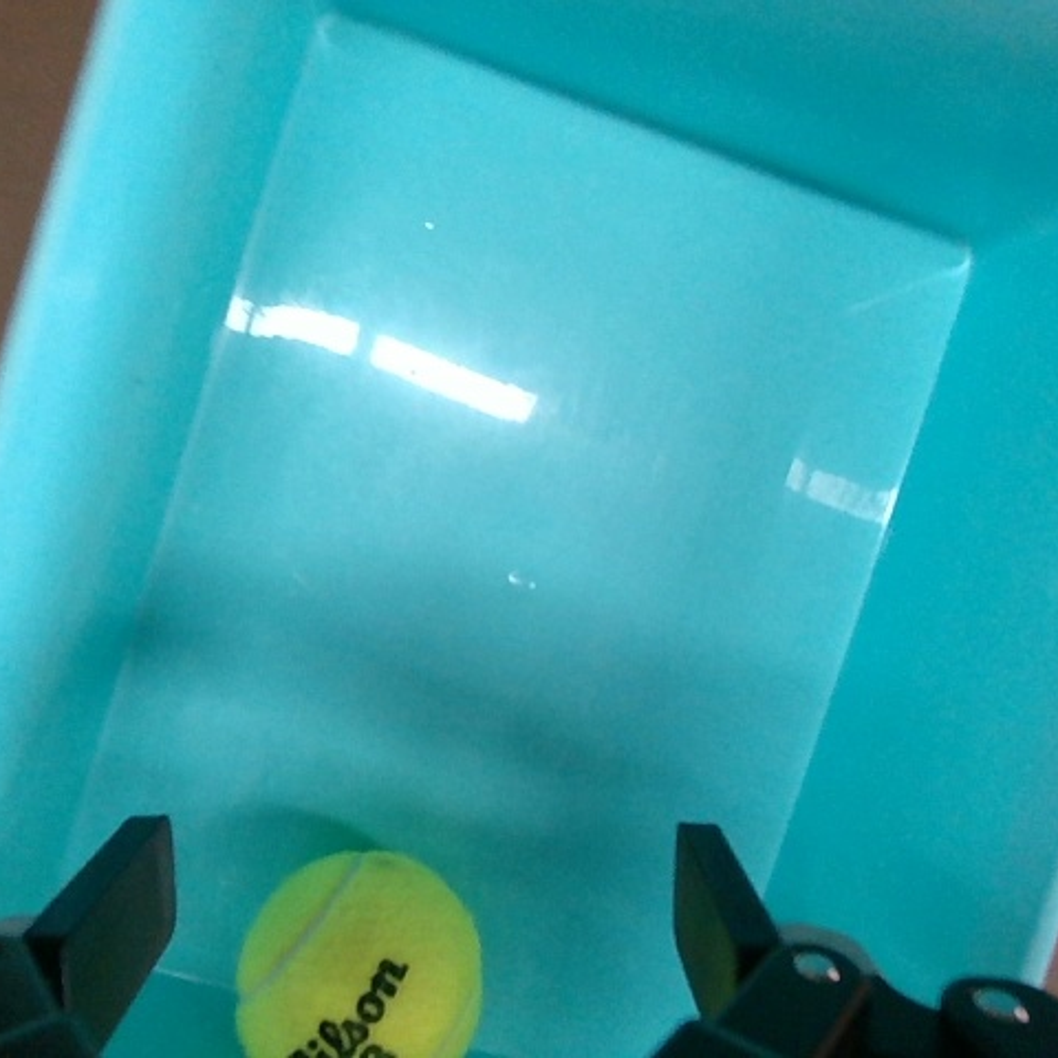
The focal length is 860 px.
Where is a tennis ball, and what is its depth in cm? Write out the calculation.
Location: (362, 953)
Edge pixels: (243, 954), (479, 954)
Apparent span = 479 - 243 = 236 px
Actual span: about 6.3 cm
Distance from the camera = focal length * actual span / apparent span = 860 * 6.3 / 236 = 23.0 cm
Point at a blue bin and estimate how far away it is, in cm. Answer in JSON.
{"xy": [558, 428], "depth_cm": 26.5}
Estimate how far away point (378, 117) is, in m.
0.253
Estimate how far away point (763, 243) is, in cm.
26.7
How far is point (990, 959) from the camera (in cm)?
19.8
